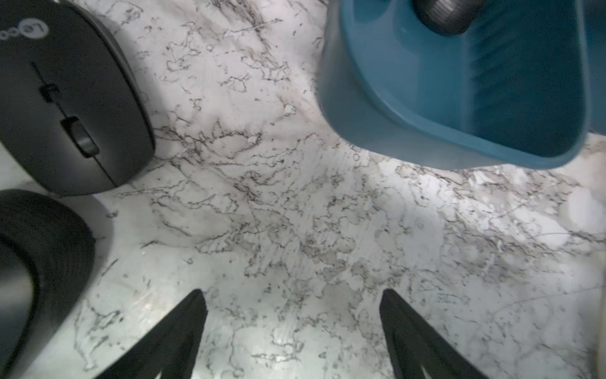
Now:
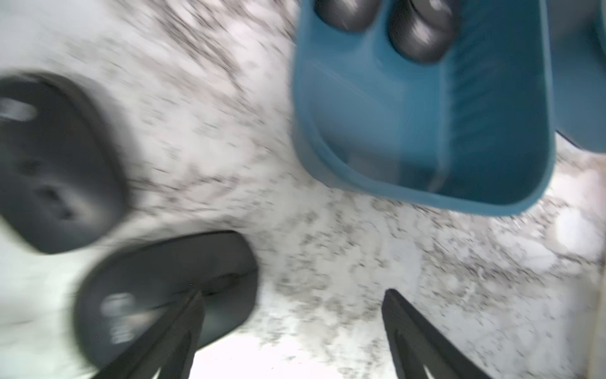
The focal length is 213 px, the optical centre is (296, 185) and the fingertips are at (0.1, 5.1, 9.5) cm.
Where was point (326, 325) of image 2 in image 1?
[351, 289]
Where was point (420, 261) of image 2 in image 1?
[443, 231]
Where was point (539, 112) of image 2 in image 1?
[574, 71]
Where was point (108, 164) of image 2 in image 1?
[135, 103]
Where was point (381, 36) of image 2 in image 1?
[406, 4]
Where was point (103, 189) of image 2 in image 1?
[131, 130]
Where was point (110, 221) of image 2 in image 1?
[135, 167]
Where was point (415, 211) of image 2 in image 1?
[437, 180]
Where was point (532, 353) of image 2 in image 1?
[547, 326]
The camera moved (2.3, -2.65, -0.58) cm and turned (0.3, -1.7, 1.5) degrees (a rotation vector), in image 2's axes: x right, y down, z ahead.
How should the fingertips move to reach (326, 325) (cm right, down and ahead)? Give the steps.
In image 1: (351, 289)
Lens distortion: small
Corrected for the turn = (351, 289) rotated by (-0.3, 1.7, -1.5) degrees = (361, 290)
Parallax in x = 361 - 326 = 35 px
Pixels from centre = 361 - 296 = 65 px
Depth = (focal length * move right - pixels from centre * move ahead) / parallax = (213 * 2.3 - 65 * (-0.58)) / 35 = (489.9 - (-37.7)) / 35 = 527.6 / 35 = 15.1 cm
Right of the camera: about 2.1 cm
Down from the camera: about 9.3 cm
Offset = (right, down, depth) - fingertips = (2.1, 9.3, 15.1) - (0.1, 5.1, 9.5) = (2.0, 4.2, 5.6) cm
Between the fingers? no
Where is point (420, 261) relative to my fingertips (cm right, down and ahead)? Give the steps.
In image 1: (443, 231)
Lens distortion: small
Corrected for the turn = (443, 231) rotated by (-0.3, 1.7, -1.5) degrees = (454, 229)
Parallax in x = 454 - 420 = 34 px
Pixels from centre = 454 - 296 = 158 px
Depth = (focal length * move right - pixels from centre * move ahead) / parallax = (213 * 2.3 - 158 * (-0.58)) / 34 = (489.9 - (-91.64)) / 34 = 581.54 / 34 = 17.1 cm
Right of the camera: about 10.0 cm
Down from the camera: about 5.8 cm
Offset = (right, down, depth) - fingertips = (10.0, 5.8, 17.1) - (0.1, 5.1, 9.5) = (9.9, 0.7, 7.6) cm
Between the fingers? no
